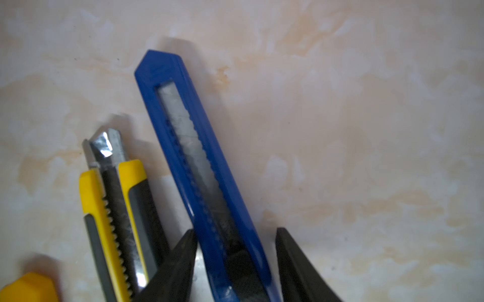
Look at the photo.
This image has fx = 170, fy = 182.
[INFO] fingertips → the yellow knife @ x=115, y=209: 6 centimeters
[INFO] distance camera to the blue knife @ x=193, y=146: 9 centimeters
[INFO] lateral correction for the blue knife @ x=193, y=146: left
